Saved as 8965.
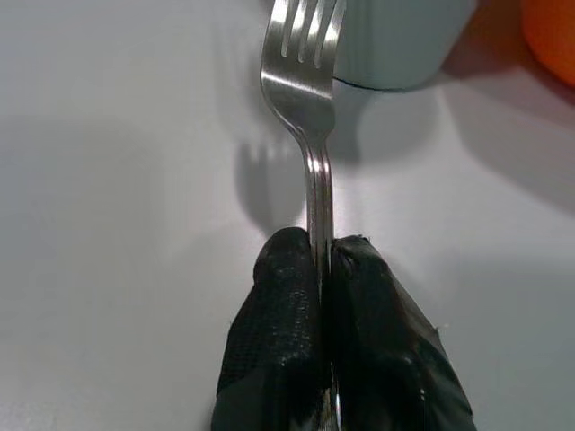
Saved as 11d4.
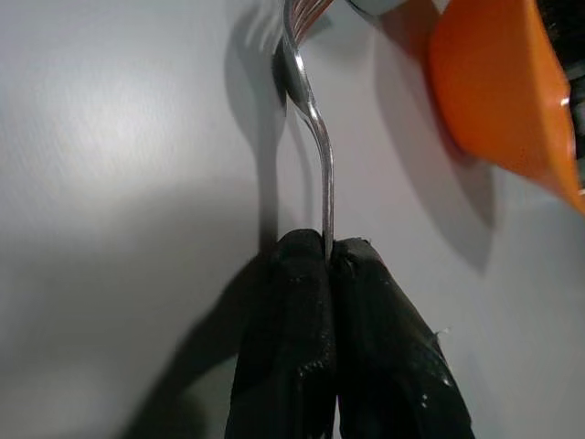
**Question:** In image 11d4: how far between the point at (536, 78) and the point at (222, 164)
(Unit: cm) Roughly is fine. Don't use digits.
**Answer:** thirteen centimetres

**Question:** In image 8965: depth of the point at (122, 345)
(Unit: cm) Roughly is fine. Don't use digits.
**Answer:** eleven centimetres

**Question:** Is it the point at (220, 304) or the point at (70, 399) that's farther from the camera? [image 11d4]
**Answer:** the point at (220, 304)

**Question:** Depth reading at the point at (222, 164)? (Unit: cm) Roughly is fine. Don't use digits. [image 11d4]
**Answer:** ten centimetres

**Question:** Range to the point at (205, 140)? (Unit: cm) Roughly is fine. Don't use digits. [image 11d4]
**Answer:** ten centimetres

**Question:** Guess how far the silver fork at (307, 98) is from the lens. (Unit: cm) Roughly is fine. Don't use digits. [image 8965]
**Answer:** eleven centimetres

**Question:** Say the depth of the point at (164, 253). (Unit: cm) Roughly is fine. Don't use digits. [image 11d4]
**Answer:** eight centimetres

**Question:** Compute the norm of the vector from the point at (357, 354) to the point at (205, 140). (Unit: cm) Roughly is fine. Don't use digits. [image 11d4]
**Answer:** six centimetres

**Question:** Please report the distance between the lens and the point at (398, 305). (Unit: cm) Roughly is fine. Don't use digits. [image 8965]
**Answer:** six centimetres

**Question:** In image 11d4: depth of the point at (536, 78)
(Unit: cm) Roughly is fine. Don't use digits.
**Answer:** fifteen centimetres

